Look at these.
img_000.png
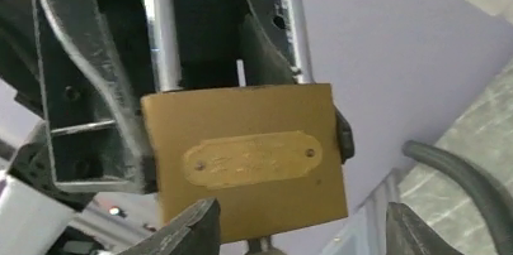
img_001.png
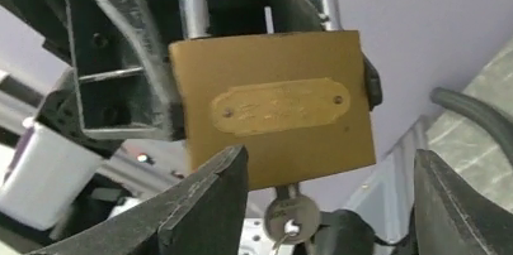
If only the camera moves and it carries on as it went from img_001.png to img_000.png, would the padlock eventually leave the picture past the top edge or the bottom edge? The bottom edge
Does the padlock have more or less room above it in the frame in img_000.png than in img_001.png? More
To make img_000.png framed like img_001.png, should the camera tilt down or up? Down
